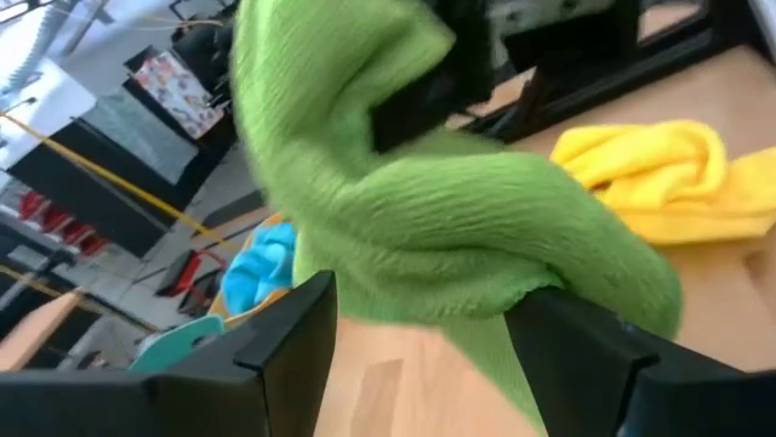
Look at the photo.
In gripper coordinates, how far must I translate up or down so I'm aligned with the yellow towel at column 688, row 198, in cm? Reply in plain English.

The up/down move of the end effector in its own frame that lines it up with the yellow towel at column 688, row 198 is 2.6 centimetres down.

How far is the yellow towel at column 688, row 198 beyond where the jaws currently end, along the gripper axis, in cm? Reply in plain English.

In the gripper's forward direction, the gap from the tips to the yellow towel at column 688, row 198 measures 18.1 centimetres.

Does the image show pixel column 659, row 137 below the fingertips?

No.

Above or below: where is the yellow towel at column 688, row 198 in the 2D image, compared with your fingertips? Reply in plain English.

The yellow towel at column 688, row 198 appears above the fingertips in the 2D image.

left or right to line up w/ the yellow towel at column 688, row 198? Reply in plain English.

To bring the tool in line with the yellow towel at column 688, row 198, nudge it right.

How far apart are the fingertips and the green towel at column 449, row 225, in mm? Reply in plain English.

Distance from the claw tips to the green towel at column 449, row 225 is estimated at 30 millimetres.

